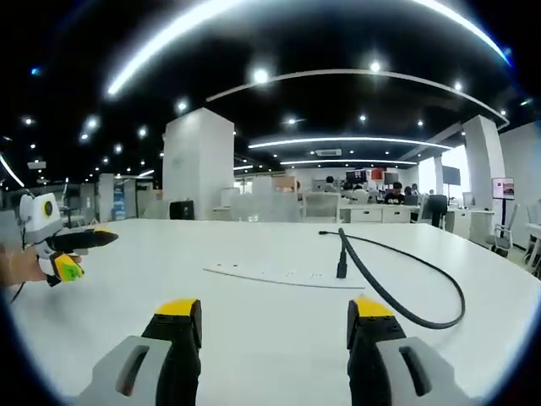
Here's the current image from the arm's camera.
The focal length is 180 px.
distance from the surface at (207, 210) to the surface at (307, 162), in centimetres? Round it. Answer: 352 cm.
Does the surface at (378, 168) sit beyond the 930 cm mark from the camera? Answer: No.
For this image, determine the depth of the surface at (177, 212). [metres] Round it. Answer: 2.38 m.
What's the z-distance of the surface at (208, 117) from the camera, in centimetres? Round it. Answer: 265 cm.
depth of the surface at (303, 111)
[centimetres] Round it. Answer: 358 cm.
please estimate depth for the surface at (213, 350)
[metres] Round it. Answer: 0.13 m.
